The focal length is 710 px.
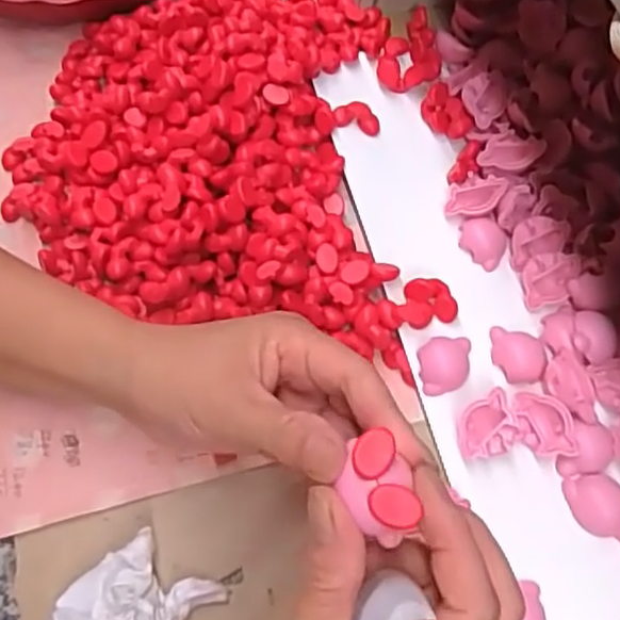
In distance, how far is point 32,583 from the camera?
14.17 inches

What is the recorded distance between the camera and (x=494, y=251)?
1.377 ft

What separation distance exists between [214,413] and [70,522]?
13.1cm

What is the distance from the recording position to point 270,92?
41.7 cm

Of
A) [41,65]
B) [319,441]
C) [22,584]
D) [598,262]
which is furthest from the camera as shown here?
[41,65]

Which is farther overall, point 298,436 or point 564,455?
point 564,455

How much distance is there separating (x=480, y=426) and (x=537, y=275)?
9.5cm

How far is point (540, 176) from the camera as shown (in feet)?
1.397

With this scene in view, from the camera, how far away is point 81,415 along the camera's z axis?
0.387m

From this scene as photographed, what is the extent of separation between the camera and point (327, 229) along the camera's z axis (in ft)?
1.339

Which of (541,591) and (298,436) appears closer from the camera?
(298,436)

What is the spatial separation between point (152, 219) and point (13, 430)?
0.437 ft

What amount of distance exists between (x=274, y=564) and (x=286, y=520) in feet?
0.068

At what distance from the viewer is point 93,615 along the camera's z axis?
35.3cm

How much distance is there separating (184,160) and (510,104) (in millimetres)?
204

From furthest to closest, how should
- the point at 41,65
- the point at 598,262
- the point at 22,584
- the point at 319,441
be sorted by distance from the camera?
the point at 41,65 > the point at 598,262 > the point at 22,584 > the point at 319,441

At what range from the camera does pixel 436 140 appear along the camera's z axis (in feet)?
1.474

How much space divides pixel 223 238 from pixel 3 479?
167 millimetres

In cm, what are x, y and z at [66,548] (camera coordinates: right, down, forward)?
(-12.1, 11.4, 36.6)

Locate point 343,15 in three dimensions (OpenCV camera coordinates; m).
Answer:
(0.023, -0.204, 0.466)

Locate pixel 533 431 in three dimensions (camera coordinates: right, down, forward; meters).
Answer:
(0.114, 0.059, 0.385)

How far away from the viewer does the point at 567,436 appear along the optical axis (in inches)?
14.98

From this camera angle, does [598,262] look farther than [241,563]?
Yes
